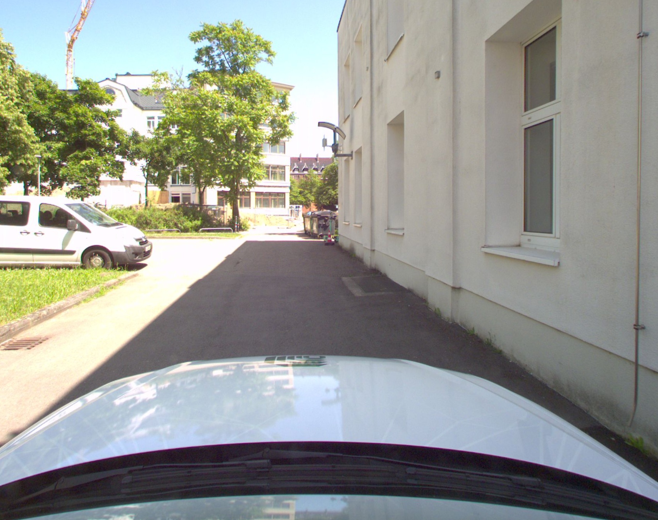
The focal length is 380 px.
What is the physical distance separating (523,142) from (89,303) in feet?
21.7

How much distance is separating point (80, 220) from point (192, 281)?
3.42m

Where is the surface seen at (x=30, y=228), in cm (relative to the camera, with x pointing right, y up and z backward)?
(-704, 71, -817)

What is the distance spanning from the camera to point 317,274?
8.64 m

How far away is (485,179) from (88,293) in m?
6.42

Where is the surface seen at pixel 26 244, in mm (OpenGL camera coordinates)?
(-7115, 327, -8189)

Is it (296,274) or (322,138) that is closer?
(296,274)

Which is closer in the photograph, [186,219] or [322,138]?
[322,138]

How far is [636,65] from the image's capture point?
2436mm

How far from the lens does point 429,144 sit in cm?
548

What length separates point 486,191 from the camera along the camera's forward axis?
438 centimetres

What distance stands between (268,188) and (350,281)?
4985cm

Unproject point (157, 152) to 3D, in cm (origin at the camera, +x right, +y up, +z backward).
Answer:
(-1166, 720, -2386)

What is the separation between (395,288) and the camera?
720 centimetres

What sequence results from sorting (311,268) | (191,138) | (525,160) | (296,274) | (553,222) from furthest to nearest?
(191,138) > (311,268) > (296,274) > (525,160) > (553,222)

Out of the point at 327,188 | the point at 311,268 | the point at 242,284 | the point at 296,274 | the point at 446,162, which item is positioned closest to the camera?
the point at 446,162

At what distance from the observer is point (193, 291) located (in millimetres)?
6993

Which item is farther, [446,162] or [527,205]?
[446,162]

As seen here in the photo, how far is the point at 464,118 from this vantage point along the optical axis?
4.61m

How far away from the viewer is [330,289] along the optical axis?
23.4 ft

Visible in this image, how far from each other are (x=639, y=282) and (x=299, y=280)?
19.6 feet

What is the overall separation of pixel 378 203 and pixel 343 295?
304 centimetres

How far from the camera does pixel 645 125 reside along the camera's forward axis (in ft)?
8.02
